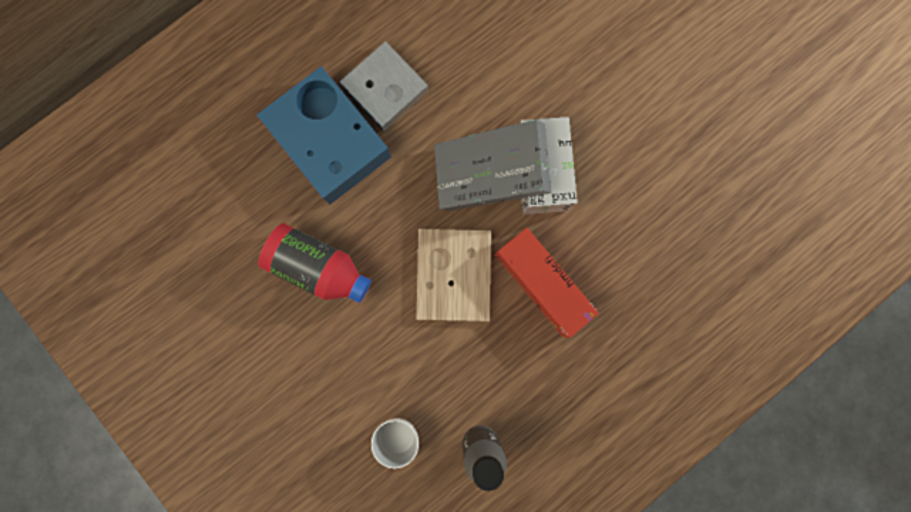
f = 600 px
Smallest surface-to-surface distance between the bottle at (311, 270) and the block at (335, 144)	45 mm
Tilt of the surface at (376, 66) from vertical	90 deg
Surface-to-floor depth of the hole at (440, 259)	5 mm
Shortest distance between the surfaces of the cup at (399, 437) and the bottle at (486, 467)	50 mm
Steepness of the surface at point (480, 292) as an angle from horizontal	0 deg
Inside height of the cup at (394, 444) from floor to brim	38 mm
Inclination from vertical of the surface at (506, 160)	59 deg
